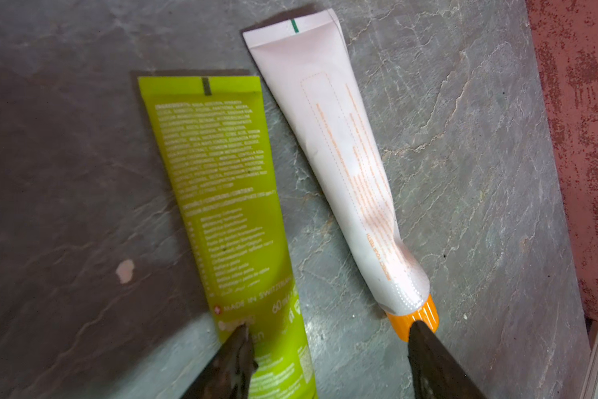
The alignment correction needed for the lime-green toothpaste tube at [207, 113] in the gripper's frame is 5 cm left and 6 cm up.
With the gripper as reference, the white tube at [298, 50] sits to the left.
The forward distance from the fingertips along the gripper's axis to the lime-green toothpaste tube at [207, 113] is 4 cm.
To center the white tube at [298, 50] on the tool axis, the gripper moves 2 cm left and 8 cm up.
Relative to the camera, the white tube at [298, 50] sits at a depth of 13 cm.
